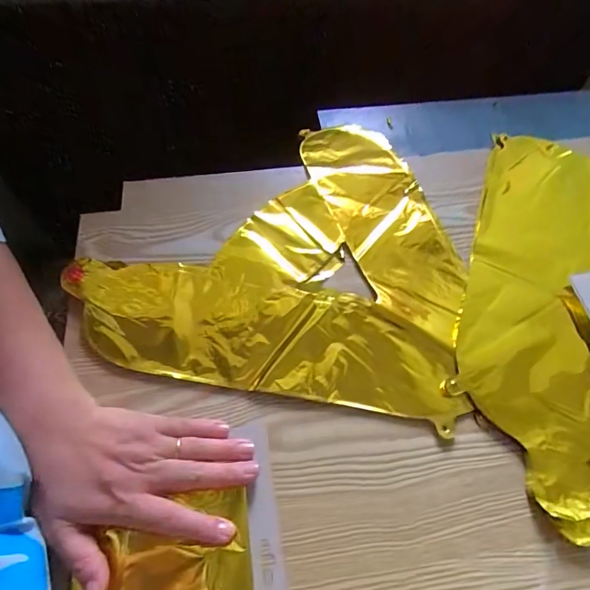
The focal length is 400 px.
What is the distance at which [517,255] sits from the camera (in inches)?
16.72

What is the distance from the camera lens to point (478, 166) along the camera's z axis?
0.483 metres

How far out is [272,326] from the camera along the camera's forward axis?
382mm

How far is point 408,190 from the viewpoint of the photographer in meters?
0.458

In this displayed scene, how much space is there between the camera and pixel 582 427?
33.7 cm

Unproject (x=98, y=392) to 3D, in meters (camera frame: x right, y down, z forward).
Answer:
(-0.171, 0.085, 0.351)

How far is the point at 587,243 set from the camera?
1.433 ft

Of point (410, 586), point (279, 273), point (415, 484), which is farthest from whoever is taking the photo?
point (279, 273)

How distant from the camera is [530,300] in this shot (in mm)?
398

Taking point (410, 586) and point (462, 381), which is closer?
point (410, 586)

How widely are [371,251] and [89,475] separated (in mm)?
312

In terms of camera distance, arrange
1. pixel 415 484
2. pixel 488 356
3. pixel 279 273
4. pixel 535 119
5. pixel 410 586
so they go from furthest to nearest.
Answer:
pixel 535 119 > pixel 279 273 > pixel 488 356 > pixel 415 484 > pixel 410 586

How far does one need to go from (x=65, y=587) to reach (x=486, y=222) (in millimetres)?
497

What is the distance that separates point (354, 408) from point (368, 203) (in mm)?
225

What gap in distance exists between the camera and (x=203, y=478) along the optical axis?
304 mm

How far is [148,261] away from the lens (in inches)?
16.23

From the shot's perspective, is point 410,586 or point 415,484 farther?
point 415,484

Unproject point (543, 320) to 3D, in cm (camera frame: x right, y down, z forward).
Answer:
(23.9, 2.4, 38.8)

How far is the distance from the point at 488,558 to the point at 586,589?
6.9 centimetres

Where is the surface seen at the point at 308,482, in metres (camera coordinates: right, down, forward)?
(0.011, 0.149, 0.320)

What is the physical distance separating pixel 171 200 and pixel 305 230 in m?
0.161

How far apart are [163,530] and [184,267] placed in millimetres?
233

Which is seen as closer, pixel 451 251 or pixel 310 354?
pixel 310 354
